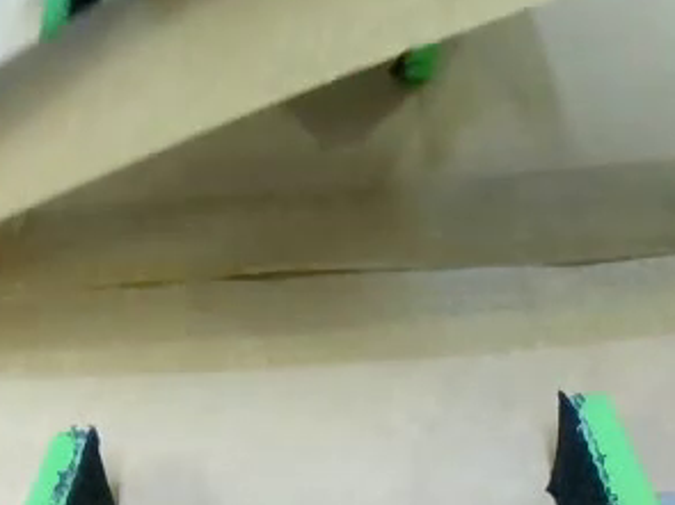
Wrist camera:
Straight-line distance, the surface at (433, 227) to the surface at (481, 85): 47 millimetres.
From the camera's viewpoint, the farther of the surface at (525, 131) and the surface at (417, 403) is the surface at (525, 131).
The surface at (433, 227) sits 187 millimetres from the camera.
Between the surface at (481, 85) and the surface at (287, 289), the object deeper in the scene is the surface at (481, 85).
